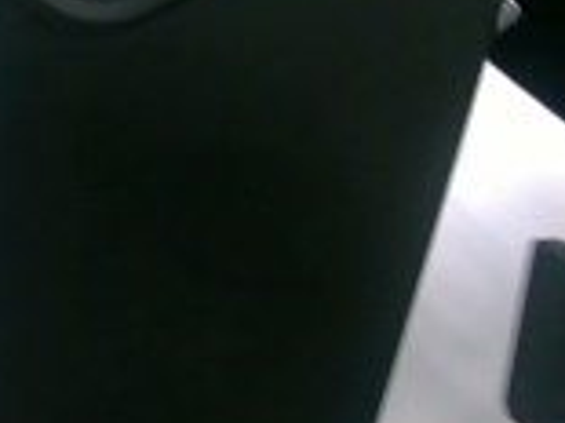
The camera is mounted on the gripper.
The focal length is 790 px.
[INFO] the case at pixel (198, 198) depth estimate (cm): 11.8
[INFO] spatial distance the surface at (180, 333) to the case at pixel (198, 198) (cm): 2.4
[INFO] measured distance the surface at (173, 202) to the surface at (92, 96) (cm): 2.0
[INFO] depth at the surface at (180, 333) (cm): 12.7
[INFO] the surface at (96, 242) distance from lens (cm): 11.5
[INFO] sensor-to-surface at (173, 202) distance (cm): 11.7
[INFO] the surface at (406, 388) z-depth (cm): 26.7
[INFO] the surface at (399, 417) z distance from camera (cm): 25.6
